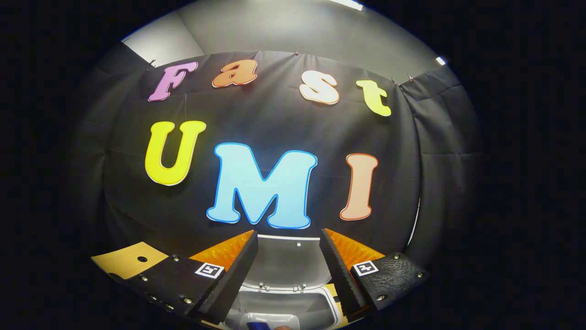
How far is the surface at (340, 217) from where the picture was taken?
47.9 cm.
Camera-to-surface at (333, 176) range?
48.5 cm.
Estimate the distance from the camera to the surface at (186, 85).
46.3 cm.
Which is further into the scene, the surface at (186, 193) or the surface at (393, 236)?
The surface at (393, 236).
